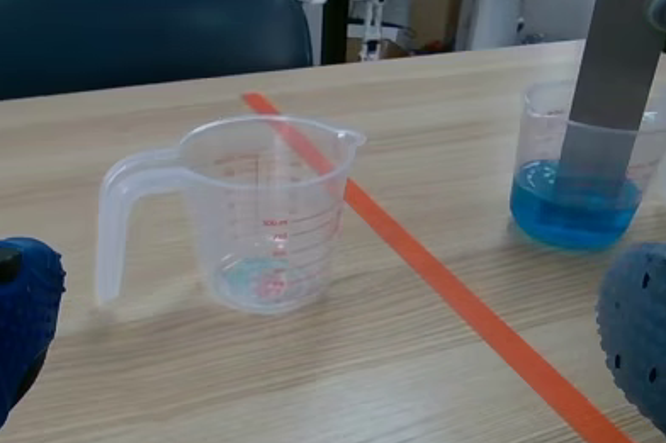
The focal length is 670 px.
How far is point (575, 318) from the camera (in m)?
0.369
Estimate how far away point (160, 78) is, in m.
0.829
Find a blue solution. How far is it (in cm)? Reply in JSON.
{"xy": [585, 218], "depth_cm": 41.1}
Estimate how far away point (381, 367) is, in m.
0.334
